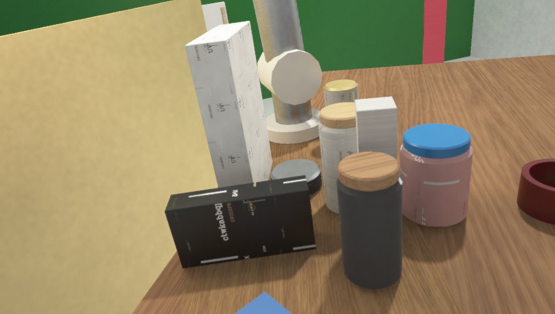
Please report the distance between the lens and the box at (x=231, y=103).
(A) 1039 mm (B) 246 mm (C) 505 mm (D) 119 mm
C
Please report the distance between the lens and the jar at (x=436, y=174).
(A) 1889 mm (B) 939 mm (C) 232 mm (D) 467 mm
D
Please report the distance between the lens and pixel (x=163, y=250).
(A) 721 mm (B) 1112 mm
B
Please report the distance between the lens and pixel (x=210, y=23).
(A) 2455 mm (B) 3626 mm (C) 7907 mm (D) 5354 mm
A
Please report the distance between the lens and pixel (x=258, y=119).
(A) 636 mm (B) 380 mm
A
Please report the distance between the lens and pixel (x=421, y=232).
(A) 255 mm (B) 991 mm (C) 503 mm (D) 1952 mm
C
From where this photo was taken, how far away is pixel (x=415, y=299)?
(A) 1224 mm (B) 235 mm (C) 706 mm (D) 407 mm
D
